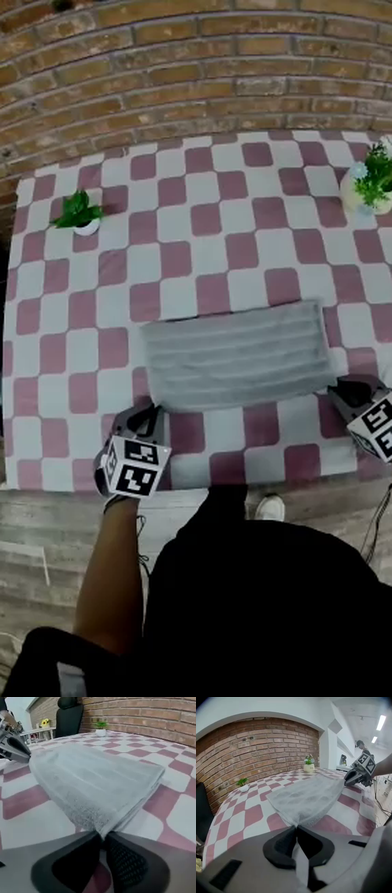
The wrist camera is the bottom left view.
<question>So how far is the point at <49, 727> from the point at <52, 838>? In centimetres, please. Round it. Format: JSON</question>
<answer>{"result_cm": 222}</answer>
<question>Say the depth of the point at <49, 727>. In centimetres, please. Round it. Format: JSON</question>
<answer>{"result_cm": 171}</answer>
<question>The point at <52, 838> — depth? In centimetres, please. Round it. Format: JSON</question>
<answer>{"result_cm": 12}</answer>
<question>the point at <23, 701> further from lens than the point at <65, 710>
Format: JSON</question>
<answer>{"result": true}</answer>
